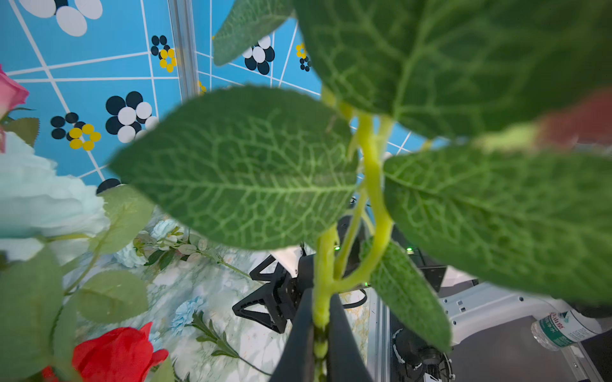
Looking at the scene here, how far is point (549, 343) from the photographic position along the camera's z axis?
55.9 centimetres

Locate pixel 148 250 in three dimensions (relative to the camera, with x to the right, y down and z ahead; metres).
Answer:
(-0.412, 0.163, 0.522)

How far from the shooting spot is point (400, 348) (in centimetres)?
47.4

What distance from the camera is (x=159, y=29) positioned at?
19.91 inches

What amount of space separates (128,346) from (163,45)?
0.610 m

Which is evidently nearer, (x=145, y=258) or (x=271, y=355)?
(x=271, y=355)

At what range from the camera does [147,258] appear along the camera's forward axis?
51.0cm

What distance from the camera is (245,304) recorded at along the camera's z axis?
11.79 inches

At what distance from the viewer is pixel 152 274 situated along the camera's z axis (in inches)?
19.24

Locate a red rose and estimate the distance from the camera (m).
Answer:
(112, 353), 0.159 m

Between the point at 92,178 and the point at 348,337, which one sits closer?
the point at 348,337

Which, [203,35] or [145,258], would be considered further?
[203,35]

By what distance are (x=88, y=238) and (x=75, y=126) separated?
481 mm

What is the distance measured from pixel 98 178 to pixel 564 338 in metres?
1.183

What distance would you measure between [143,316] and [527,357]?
0.927 metres

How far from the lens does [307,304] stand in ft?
0.265

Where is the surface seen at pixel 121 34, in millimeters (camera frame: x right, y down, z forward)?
(-400, -278, 438)

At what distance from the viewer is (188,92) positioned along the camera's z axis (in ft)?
2.107
